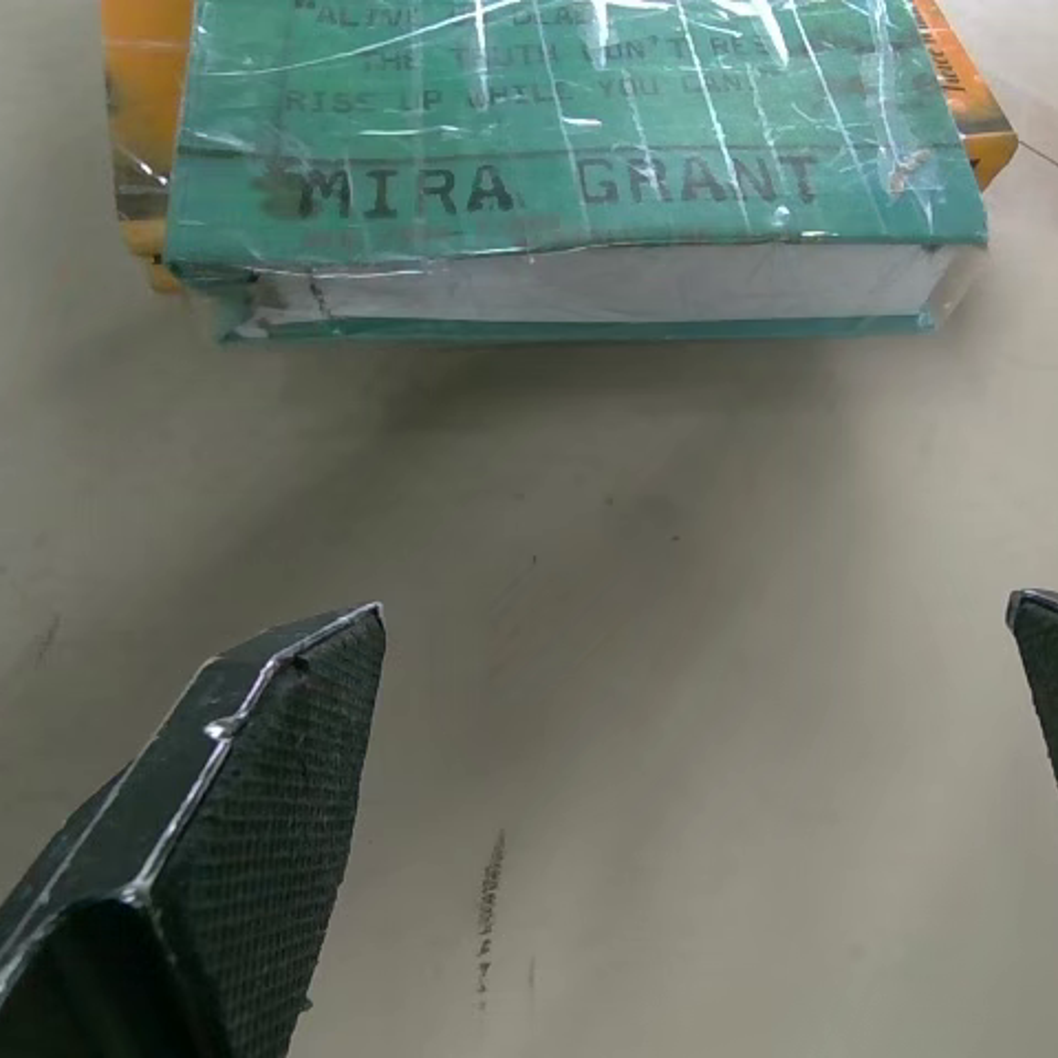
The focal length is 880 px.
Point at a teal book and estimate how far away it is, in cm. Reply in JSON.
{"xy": [538, 170], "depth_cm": 15.0}
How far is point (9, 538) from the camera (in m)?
0.15
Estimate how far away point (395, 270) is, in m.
0.14
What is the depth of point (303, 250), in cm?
13.9
